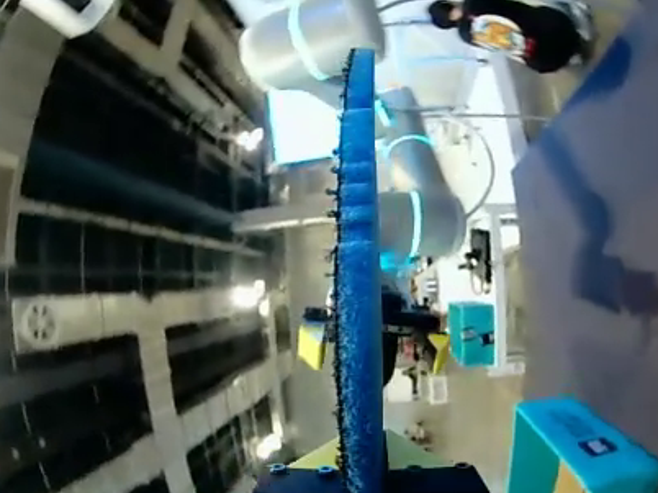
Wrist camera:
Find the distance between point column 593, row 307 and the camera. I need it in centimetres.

Roughly 51.1 cm.

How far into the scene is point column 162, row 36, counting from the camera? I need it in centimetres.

Estimated at 507.0 cm.

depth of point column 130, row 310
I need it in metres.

Close to 4.682 m.

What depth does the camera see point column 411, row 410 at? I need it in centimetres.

Roughly 694.9 cm.

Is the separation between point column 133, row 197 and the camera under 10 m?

Yes.

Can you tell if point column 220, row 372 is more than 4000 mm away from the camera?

Yes.

